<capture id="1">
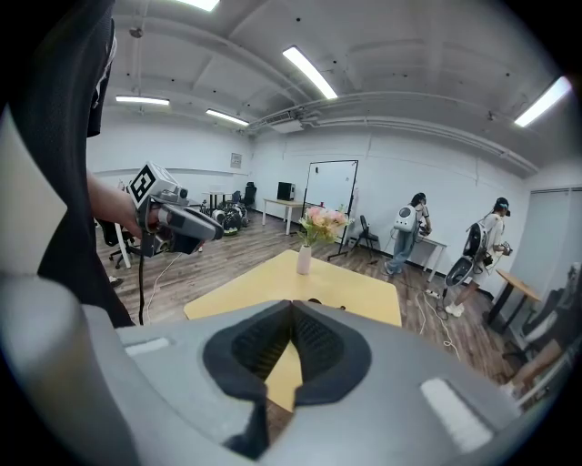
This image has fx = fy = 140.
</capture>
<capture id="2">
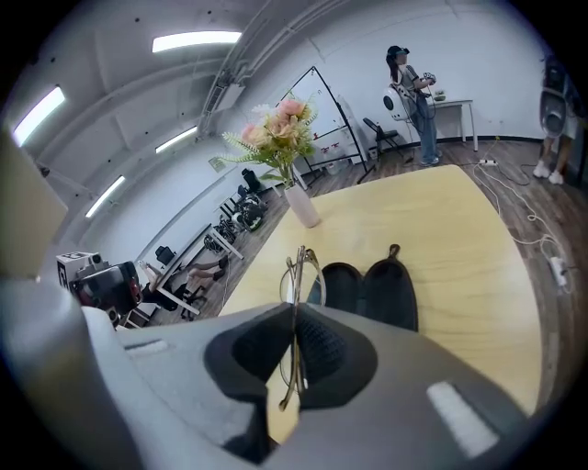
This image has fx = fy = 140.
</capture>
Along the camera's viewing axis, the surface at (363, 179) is 2.0 meters out.
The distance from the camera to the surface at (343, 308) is 0.2 meters.
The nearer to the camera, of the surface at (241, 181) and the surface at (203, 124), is the surface at (203, 124).
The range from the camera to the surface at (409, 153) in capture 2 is 1.8 meters.
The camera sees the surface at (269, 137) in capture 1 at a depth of 4.6 meters.
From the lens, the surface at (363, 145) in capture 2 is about 2.4 meters away.
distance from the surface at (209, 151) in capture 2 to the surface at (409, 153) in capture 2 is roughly 5.9 meters
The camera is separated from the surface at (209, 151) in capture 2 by 4.1 meters.
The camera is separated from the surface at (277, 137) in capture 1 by 4.3 meters.
